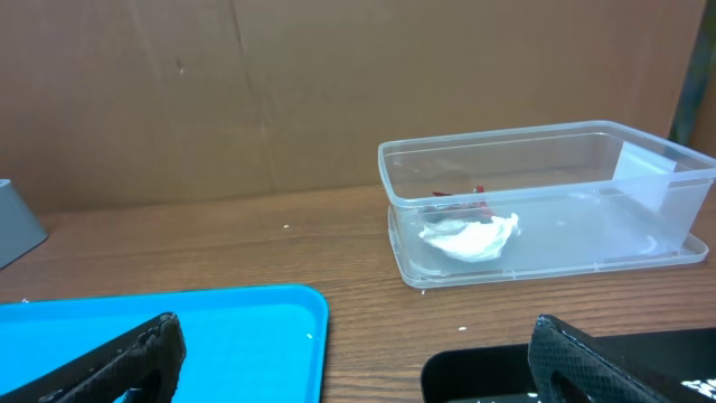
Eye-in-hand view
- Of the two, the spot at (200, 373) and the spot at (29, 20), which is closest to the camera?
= spot at (200, 373)
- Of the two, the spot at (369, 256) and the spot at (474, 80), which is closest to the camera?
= spot at (369, 256)
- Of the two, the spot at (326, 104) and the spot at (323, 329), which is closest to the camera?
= spot at (323, 329)
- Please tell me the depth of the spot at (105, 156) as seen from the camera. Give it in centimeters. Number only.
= 62.5
